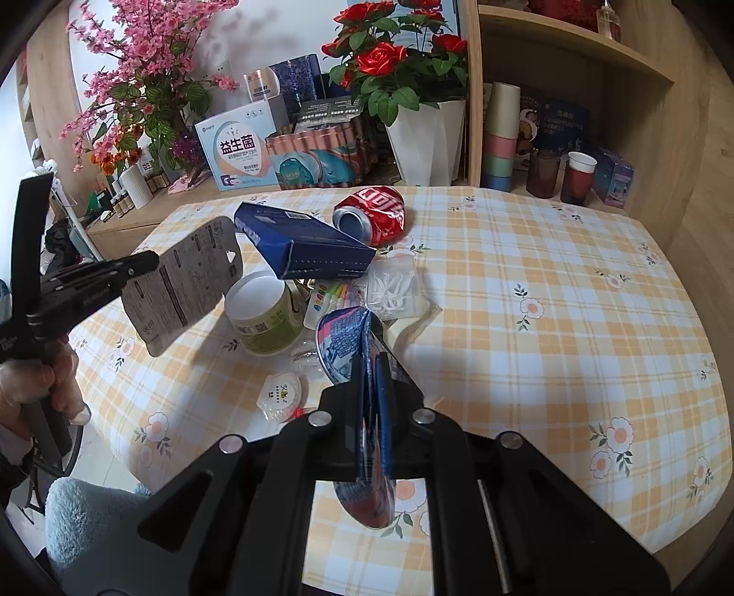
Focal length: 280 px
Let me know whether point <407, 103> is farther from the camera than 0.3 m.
Yep.
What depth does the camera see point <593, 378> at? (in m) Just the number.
0.209
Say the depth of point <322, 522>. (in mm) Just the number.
165
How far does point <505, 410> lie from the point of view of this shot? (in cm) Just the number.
21.1
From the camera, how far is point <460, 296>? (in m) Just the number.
0.307
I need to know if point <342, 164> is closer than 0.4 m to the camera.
Nope.
